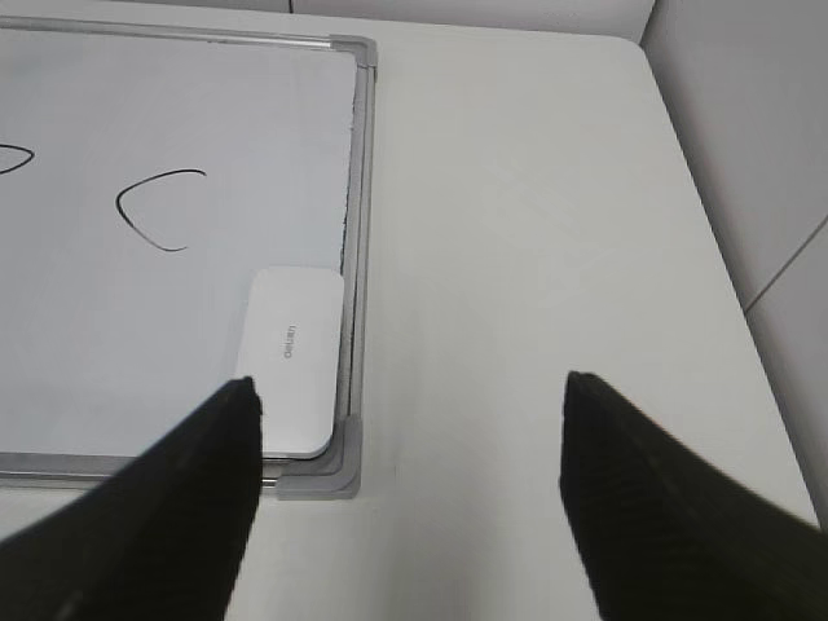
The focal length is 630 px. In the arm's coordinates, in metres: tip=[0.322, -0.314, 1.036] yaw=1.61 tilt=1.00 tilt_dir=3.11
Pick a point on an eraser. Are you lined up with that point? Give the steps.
Eraser: at (295, 361)
Going straight down, the gripper lands at: (351, 603)
Offset right in the image ≈ -0.040 m
Offset up in the image ≈ 0.130 m
Image right, in the arm's axes = (cos(yaw), sin(yaw)) = (cos(1.61), sin(1.61)) = (-0.039, 0.999)
Image up, in the arm's axes = (-sin(yaw), cos(yaw)) = (-0.999, -0.039)
Move = offset right * image right + offset up * image up = -0.040 * (-0.039, 0.999) + 0.130 * (-0.999, -0.039) = (-0.128, -0.045) m
New position = tip + move = (0.322, -0.314) + (-0.128, -0.045) = (0.194, -0.359) m
Length of the move = sqrt((-0.128)^2 + (-0.045)^2) = 0.136 m
Lined up (within 0.02 m)? 0.136 >= 0.02, so no
